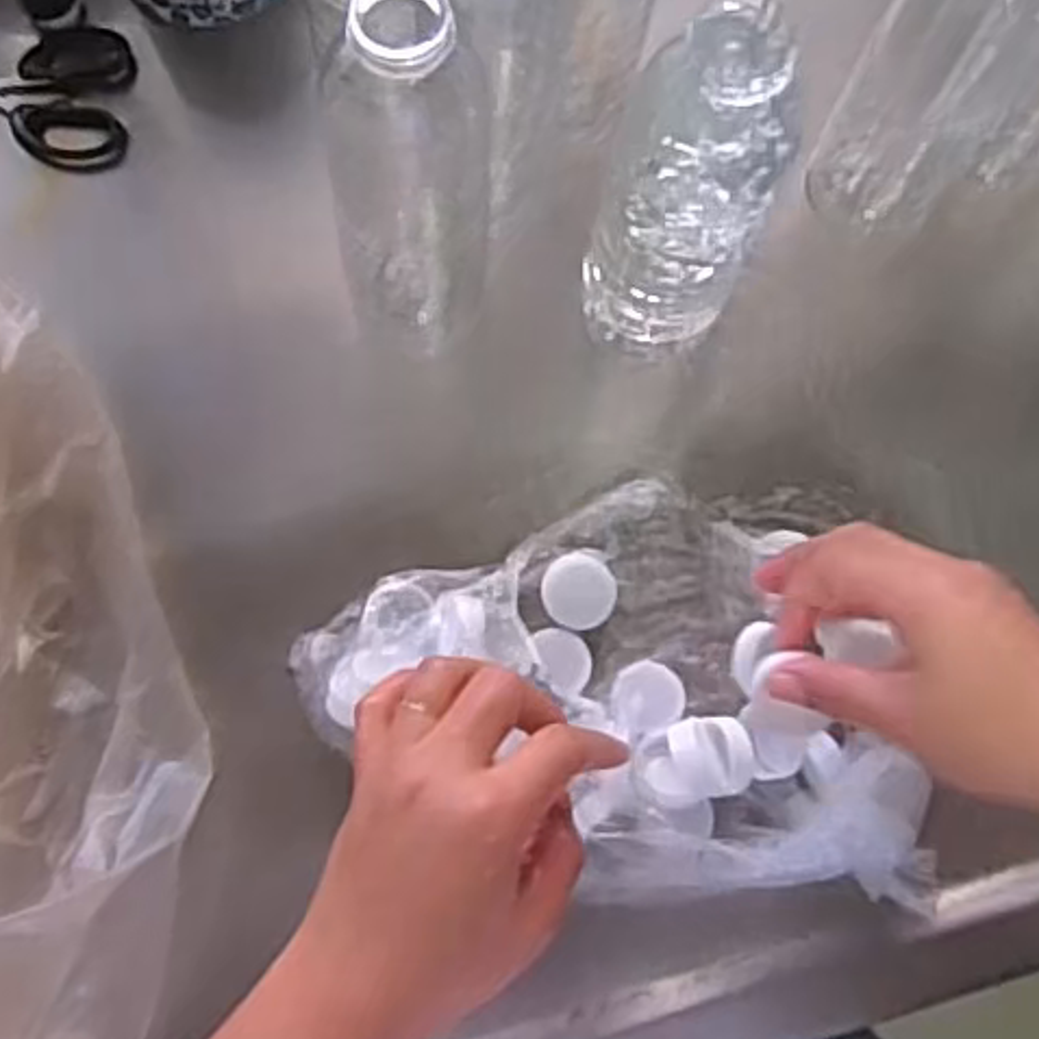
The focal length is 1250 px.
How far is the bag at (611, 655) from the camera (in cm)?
51.0
